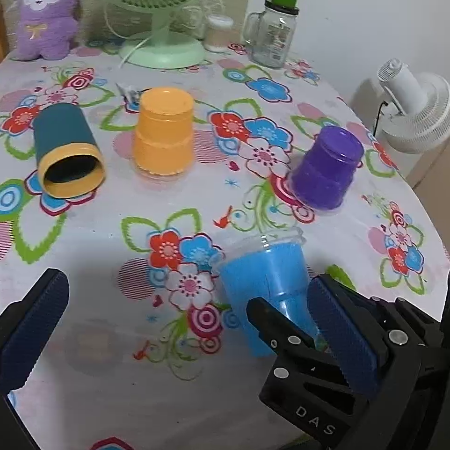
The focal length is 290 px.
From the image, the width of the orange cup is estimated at 2.3in.
